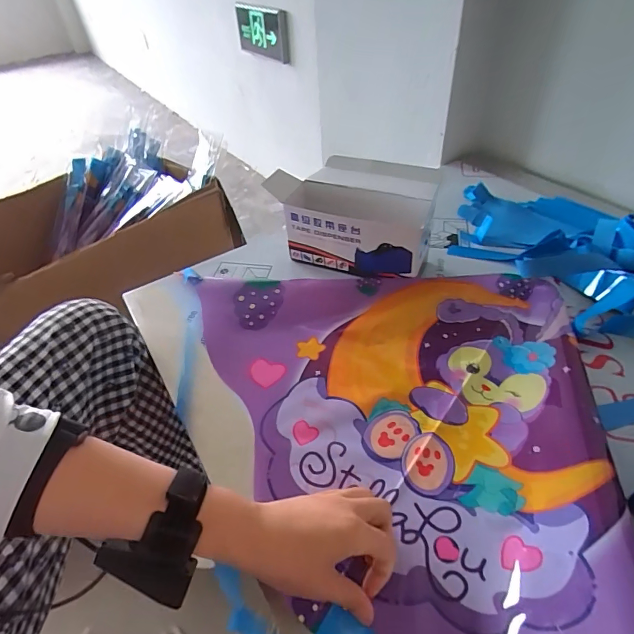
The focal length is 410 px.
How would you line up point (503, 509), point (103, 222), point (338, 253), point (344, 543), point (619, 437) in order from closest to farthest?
point (344, 543), point (503, 509), point (619, 437), point (338, 253), point (103, 222)

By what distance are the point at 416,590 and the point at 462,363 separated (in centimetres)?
25.4

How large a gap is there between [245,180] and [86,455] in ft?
6.07

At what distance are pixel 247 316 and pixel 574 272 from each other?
46.3cm

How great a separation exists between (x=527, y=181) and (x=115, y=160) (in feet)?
3.67

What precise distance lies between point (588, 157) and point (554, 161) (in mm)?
101

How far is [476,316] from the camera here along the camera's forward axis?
1.840ft

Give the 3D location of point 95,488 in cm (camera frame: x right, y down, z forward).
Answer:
(-14.3, 11.1, 26.5)

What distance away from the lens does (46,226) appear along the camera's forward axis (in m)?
1.14

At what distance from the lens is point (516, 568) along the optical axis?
33.4cm

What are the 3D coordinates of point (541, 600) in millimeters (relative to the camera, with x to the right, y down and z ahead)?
(170, 214, 309)

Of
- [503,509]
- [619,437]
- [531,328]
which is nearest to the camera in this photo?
[503,509]

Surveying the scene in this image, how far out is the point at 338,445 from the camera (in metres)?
0.43

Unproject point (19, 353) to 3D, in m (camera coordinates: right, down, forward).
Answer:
(-0.313, 0.038, 0.431)

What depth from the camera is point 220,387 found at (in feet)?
1.65

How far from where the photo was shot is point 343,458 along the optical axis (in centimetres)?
42.5

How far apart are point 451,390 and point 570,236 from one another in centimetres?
34.8

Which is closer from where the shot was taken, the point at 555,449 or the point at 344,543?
the point at 344,543

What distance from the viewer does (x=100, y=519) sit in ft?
0.88

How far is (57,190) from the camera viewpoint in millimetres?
1144

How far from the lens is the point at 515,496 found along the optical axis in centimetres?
37.9

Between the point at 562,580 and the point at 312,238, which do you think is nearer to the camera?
the point at 562,580

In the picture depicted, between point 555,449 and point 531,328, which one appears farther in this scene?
point 531,328
